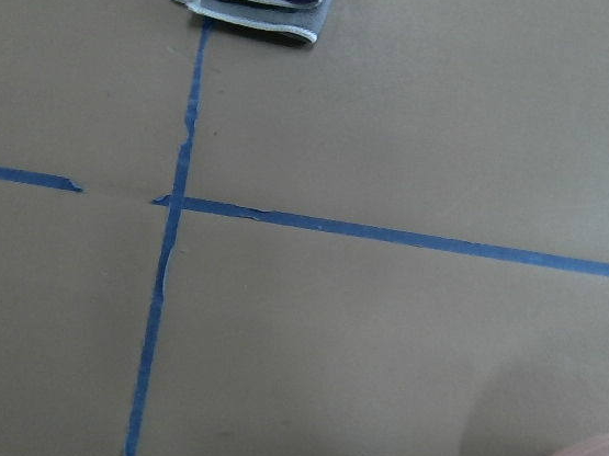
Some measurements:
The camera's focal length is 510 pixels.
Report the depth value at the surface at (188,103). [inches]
approximately 15.8in
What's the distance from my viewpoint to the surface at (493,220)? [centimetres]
approximately 39.7cm
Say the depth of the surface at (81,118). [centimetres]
approximately 39.9cm
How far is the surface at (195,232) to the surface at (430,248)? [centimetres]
approximately 18.3cm
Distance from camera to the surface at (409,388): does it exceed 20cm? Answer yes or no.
yes
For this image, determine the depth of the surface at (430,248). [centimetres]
approximately 39.6cm
